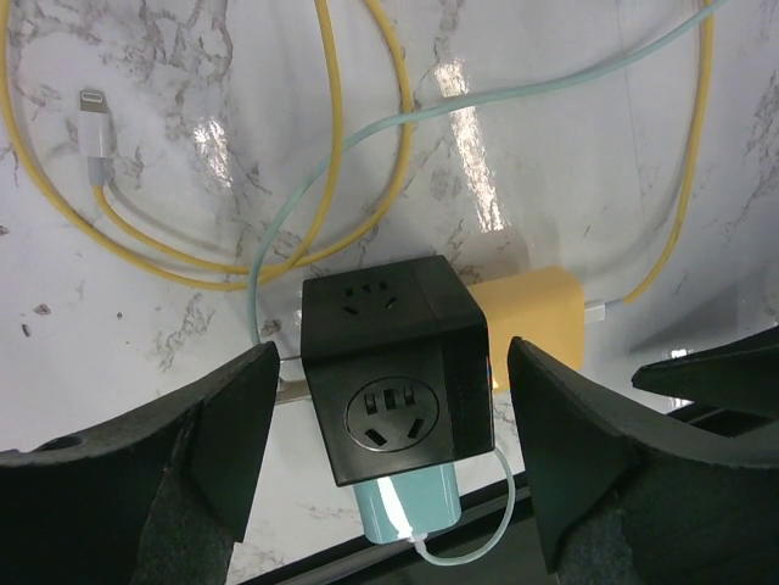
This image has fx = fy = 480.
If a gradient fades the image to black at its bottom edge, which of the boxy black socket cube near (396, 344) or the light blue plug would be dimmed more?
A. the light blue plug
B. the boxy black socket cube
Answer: A.
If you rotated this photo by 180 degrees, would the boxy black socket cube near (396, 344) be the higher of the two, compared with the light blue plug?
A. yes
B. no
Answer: B.
